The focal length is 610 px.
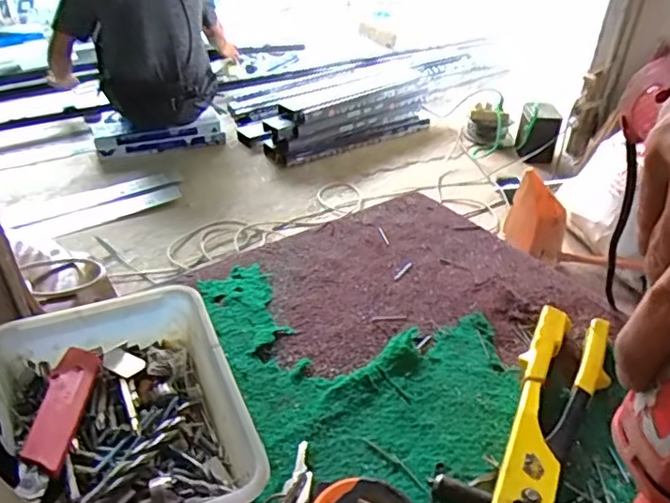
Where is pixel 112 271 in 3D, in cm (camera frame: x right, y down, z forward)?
(-58.3, 5.3, 160.7)

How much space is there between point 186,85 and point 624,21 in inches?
56.19

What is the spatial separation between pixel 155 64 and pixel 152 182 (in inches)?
14.70

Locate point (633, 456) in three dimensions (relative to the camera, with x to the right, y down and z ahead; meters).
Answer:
(0.126, 0.086, 0.250)

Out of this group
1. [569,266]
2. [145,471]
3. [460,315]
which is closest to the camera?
[145,471]

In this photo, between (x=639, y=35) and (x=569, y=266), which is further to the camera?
(x=639, y=35)

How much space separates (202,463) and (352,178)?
165.3 centimetres

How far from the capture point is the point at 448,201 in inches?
76.80

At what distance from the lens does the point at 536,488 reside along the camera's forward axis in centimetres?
40.7

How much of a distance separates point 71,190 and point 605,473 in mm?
1829

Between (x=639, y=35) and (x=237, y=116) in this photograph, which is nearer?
(x=639, y=35)

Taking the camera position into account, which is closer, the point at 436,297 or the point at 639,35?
the point at 436,297

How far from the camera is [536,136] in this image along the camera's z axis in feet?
7.00

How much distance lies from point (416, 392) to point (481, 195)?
1.56m

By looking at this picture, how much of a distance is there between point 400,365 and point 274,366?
10.8cm

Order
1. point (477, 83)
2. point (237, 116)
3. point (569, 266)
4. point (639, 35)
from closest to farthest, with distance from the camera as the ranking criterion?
point (569, 266) → point (639, 35) → point (237, 116) → point (477, 83)

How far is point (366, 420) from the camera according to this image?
47.9 cm

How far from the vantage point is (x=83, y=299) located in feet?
2.82

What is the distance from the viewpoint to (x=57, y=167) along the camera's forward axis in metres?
2.03

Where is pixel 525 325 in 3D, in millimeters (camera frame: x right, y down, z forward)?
(184, 71, 579)

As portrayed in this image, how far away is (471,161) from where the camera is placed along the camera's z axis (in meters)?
2.12

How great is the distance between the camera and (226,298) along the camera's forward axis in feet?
1.94

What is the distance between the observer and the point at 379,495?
384 millimetres
